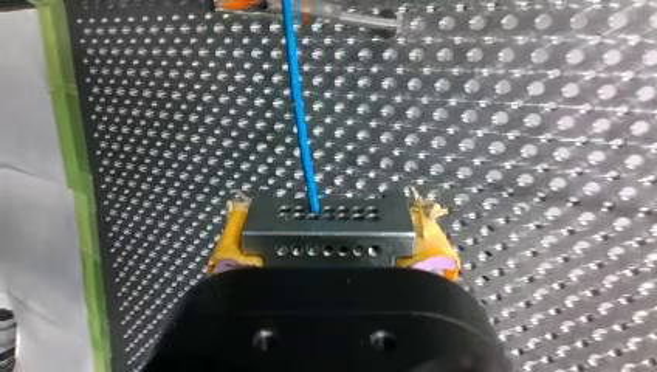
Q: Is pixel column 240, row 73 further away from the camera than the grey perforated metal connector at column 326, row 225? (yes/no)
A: yes
